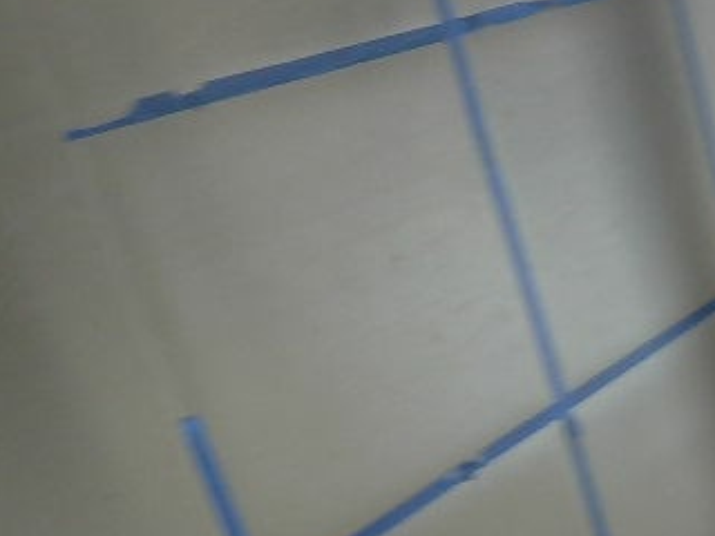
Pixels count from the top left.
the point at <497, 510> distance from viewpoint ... 0.61 m.
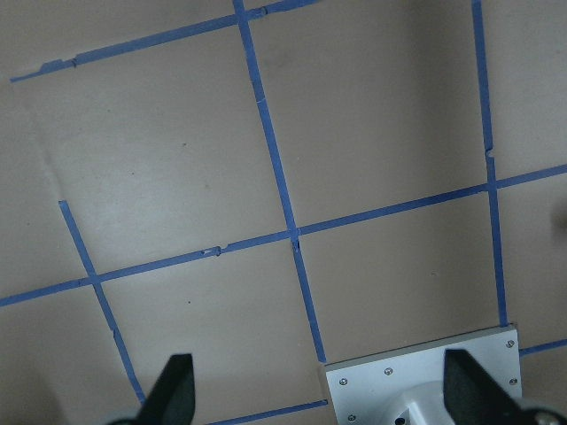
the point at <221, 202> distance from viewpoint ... 0.47 m.
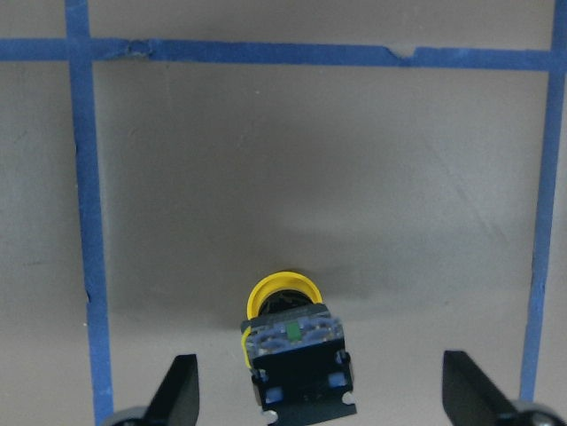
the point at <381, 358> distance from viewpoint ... 0.23 m.
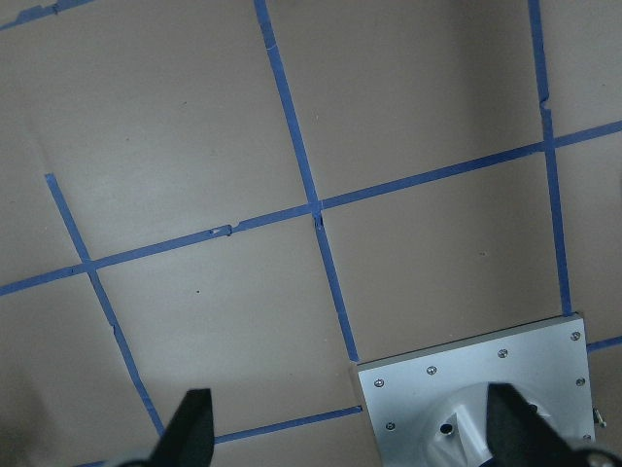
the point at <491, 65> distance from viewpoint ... 0.42 m.
